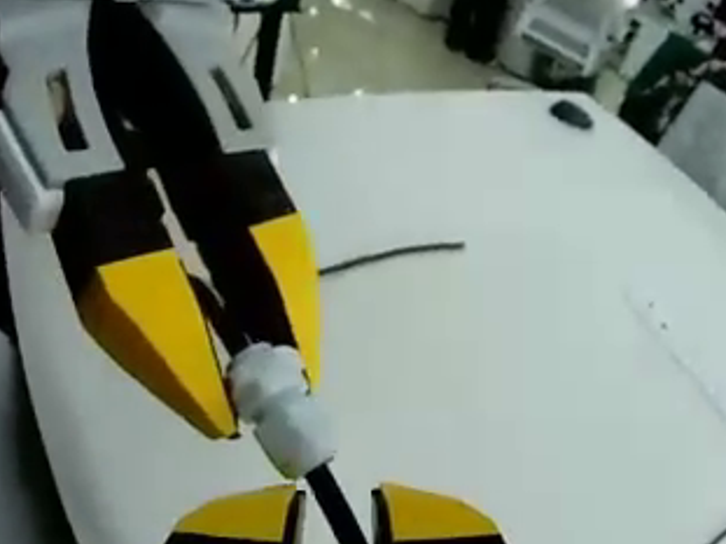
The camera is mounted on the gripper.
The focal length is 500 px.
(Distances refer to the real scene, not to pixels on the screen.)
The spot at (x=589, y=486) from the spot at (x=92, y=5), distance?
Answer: Approximately 17.0 inches
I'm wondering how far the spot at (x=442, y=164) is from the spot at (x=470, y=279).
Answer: Approximately 7.9 inches
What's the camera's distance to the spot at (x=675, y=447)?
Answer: Approximately 15.5 inches
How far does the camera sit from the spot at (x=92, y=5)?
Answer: Approximately 4.6 inches
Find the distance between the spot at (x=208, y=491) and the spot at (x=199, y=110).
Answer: Approximately 9.2 inches
